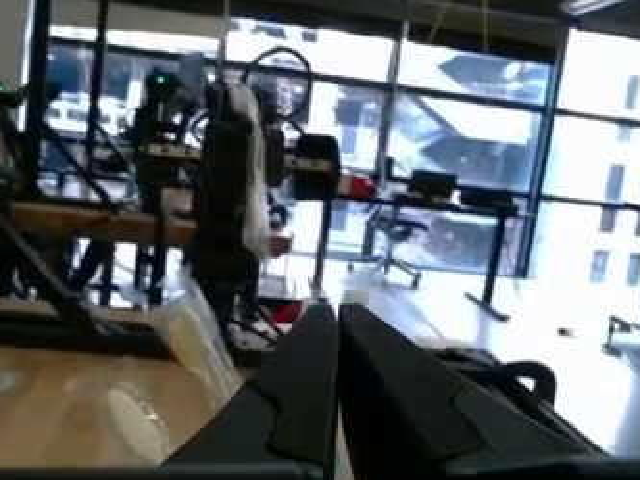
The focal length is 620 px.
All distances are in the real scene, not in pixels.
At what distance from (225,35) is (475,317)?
2580mm

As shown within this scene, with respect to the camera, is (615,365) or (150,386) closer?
(150,386)

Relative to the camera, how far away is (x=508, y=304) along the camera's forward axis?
455.3 centimetres

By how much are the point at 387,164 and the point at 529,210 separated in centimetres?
119.0

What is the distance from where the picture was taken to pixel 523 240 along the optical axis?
493.5cm

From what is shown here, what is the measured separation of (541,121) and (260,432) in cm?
510.0

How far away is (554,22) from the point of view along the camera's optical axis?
4668 mm

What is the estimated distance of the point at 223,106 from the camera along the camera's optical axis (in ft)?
1.847

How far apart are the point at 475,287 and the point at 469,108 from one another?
4.379 ft

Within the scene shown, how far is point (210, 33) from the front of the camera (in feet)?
14.186

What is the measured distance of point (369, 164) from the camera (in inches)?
184.92

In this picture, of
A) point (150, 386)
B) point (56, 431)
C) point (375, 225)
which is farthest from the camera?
point (375, 225)

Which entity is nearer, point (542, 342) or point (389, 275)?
point (542, 342)

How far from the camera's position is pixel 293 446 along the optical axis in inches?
2.41

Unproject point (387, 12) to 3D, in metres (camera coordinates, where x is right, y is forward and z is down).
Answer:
(0.478, 4.482, -1.633)

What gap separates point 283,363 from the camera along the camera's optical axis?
0.267 feet

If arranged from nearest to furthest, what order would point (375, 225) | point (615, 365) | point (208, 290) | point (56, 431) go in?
point (56, 431), point (208, 290), point (615, 365), point (375, 225)

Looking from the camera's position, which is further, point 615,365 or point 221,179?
point 615,365

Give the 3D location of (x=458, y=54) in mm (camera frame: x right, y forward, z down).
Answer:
(1016, 4646, -1370)

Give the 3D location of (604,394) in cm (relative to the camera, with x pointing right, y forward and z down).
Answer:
(138.3, 312.0, 75.4)

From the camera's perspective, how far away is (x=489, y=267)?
180.30 inches

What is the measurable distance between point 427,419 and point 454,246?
4.696 metres

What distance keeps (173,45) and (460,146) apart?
7.296 ft
